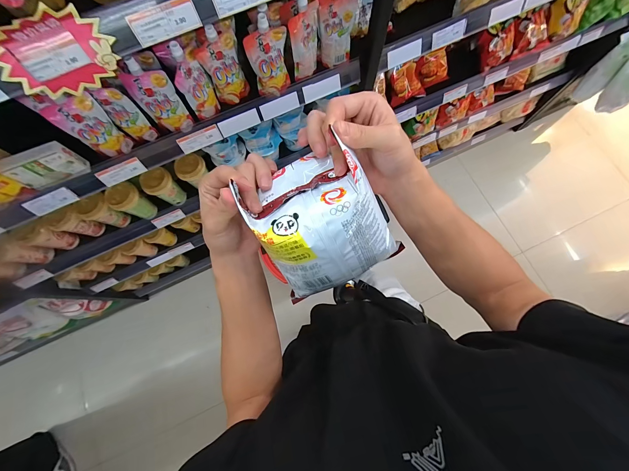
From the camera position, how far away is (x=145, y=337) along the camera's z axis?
5.044ft

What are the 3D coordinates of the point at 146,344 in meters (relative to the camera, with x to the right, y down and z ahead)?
(-0.949, 0.616, 1.538)

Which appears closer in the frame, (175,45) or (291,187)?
(291,187)

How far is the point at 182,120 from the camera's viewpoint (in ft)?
1.930

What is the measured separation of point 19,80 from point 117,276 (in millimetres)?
881

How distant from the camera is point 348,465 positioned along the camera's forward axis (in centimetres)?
18.5

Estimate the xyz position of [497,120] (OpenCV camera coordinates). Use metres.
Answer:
(0.960, -0.604, 1.424)

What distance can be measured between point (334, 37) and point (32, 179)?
0.688 metres

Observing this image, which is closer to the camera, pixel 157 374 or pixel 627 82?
pixel 627 82

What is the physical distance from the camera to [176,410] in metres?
1.598

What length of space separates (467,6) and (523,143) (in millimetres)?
1345

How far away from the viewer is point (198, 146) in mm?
637

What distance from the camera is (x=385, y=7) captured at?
51.7 centimetres

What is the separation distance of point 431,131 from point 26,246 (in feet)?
4.628

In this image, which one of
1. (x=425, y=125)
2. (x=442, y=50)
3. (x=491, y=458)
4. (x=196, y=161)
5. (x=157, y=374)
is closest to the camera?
(x=491, y=458)

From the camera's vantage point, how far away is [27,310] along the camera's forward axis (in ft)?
3.373

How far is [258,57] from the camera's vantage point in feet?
1.775

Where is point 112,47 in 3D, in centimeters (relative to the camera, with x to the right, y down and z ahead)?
(-29.0, -27.0, 38.9)

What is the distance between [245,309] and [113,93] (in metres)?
0.472

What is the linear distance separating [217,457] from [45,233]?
0.792 m

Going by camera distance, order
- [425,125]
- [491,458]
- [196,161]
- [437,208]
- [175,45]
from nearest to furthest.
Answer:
[491,458]
[437,208]
[175,45]
[196,161]
[425,125]

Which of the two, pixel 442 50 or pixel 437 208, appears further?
pixel 442 50

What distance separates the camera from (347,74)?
2.167 feet
